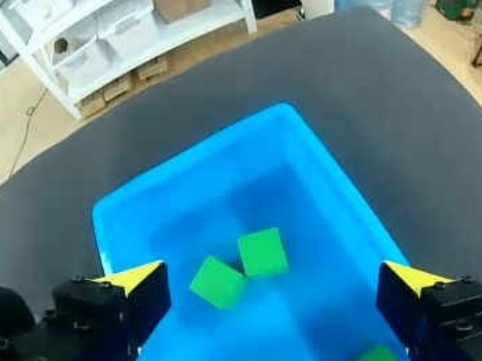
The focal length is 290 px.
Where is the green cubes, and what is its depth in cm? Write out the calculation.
Pixel: (262, 251)
Endpoints: (240, 259), (283, 248)
Size in the image = √((283 - 240)² + (259 - 248)²) = 44 px
Real size ≈ 3.1 cm
Distance from the camera = focal length · real size / size in the image = 290 · 3.1 / 44 = 20.4 cm
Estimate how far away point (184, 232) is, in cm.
23.9
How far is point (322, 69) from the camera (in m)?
0.319
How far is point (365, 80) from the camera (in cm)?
30.4
